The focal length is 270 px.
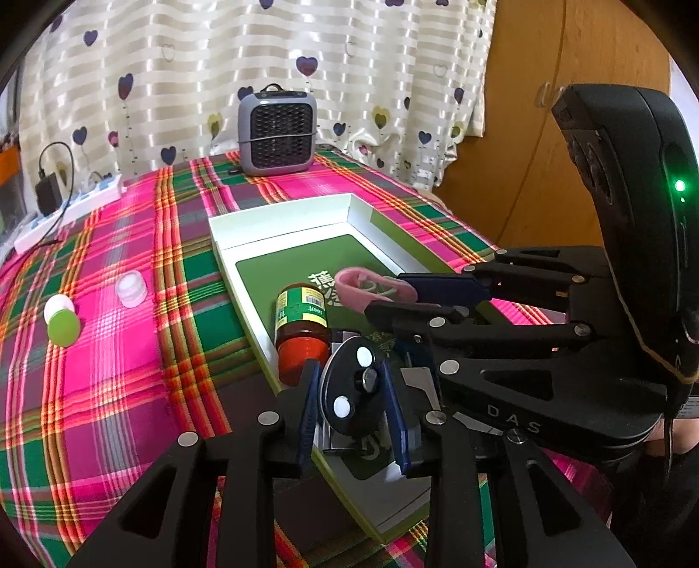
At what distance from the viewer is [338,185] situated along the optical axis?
366mm

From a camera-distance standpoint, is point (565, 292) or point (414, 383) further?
point (414, 383)

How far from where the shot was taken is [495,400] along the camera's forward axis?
0.220 feet

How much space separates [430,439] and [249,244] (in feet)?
0.717

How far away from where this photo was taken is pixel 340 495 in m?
0.092

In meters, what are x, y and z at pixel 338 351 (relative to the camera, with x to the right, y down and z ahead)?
(-0.004, 0.023, 0.113)

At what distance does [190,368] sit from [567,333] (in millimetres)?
193

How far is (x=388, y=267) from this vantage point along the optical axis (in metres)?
0.236

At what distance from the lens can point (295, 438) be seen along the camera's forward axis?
71 mm

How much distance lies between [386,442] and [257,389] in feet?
0.257

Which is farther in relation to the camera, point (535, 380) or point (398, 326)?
point (398, 326)

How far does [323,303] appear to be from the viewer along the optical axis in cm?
16.2

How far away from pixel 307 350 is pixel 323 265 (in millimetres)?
107

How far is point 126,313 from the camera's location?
160mm

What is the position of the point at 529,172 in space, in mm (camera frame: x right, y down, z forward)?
(605, -416, 682)

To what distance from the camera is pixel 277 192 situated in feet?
1.066

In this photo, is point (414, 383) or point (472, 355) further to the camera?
point (414, 383)

